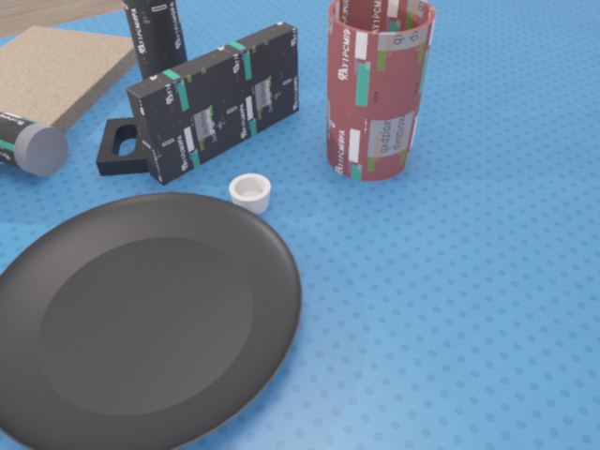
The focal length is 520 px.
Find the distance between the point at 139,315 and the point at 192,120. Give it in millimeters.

185 millimetres.

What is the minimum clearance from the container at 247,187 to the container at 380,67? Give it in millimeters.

72 millimetres.

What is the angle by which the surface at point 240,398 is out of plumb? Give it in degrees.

59 deg.

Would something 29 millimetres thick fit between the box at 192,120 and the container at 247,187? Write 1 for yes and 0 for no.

1

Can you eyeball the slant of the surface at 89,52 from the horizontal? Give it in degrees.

0 deg.

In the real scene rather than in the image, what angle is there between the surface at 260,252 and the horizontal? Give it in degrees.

23 deg.

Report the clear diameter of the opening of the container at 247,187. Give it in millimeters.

27 millimetres.

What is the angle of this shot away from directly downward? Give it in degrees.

45 deg.

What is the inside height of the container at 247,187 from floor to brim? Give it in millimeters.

15 millimetres.

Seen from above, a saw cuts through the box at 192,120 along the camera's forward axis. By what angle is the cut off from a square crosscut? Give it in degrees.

44 deg.

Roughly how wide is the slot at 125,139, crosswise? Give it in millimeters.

22 millimetres.

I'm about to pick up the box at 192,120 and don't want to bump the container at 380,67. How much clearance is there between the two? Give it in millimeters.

62 millimetres.

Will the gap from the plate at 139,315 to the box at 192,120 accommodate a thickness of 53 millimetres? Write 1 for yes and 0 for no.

0

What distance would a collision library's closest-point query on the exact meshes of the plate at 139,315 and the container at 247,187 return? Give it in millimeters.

7 millimetres.

